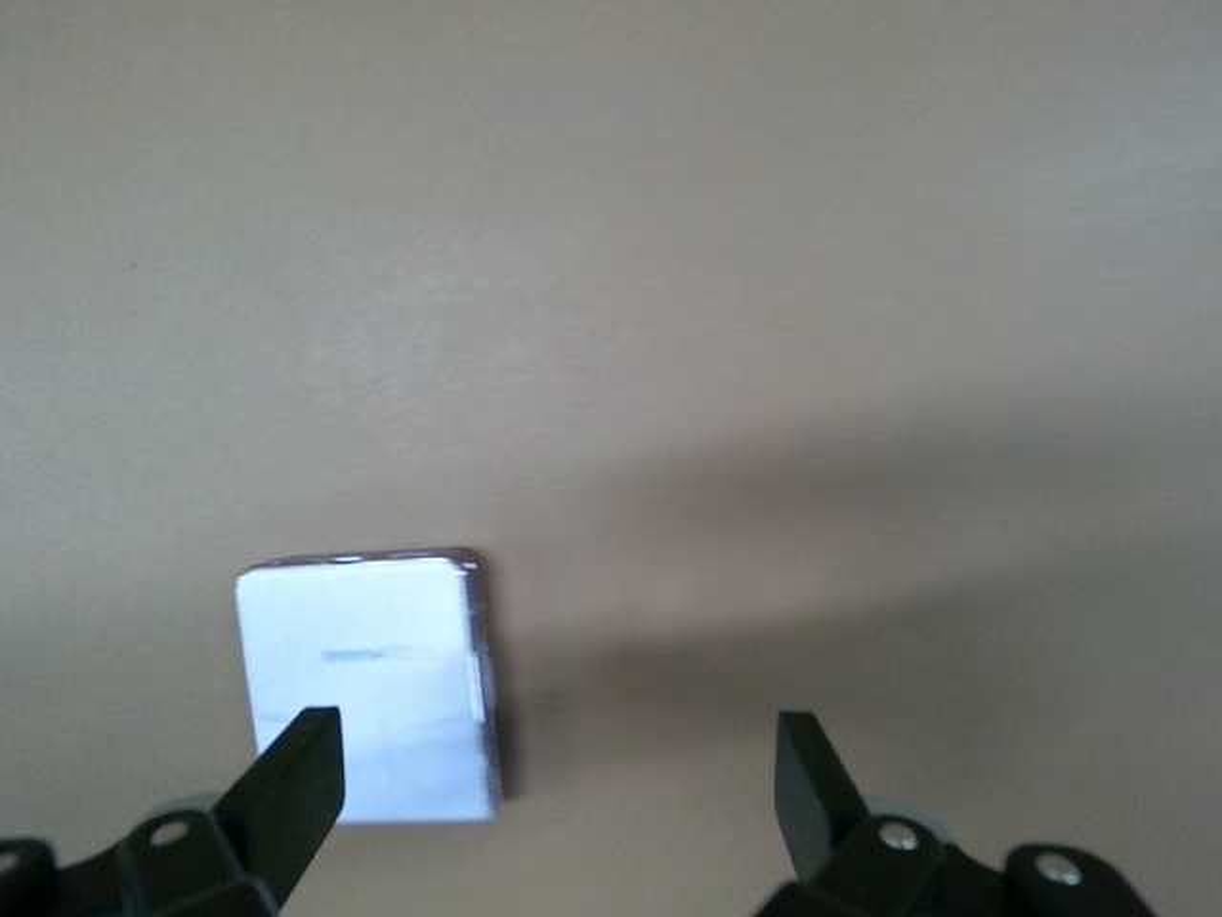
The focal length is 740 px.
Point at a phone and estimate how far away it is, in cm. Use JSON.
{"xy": [367, 635], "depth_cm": 22.3}
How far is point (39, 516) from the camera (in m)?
0.247
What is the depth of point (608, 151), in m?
0.228
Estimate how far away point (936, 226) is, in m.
0.224
